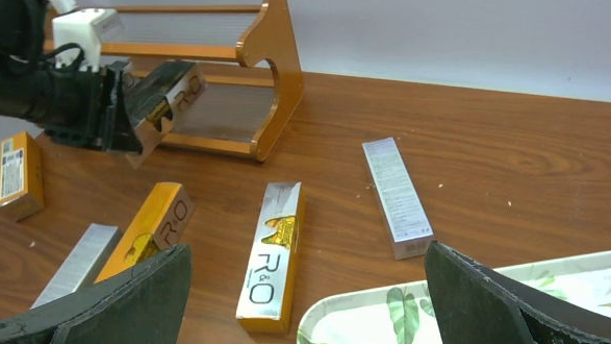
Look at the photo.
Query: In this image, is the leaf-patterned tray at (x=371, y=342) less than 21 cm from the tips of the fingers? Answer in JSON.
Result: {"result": false}
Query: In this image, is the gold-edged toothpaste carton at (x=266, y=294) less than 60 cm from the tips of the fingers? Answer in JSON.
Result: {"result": true}
